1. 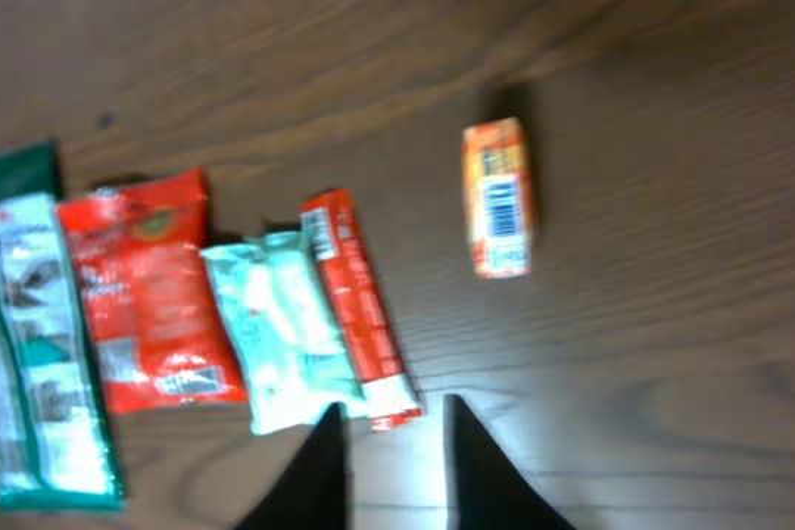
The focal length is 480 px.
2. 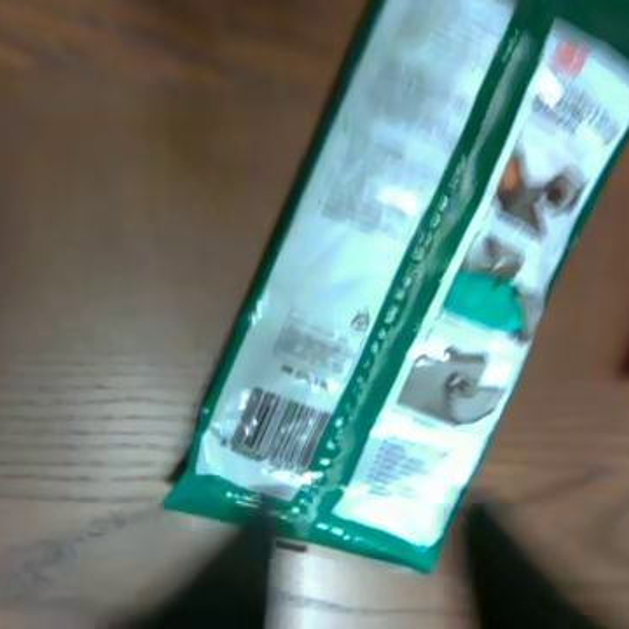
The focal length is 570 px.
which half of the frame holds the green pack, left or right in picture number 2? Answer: right
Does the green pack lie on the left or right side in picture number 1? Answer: left
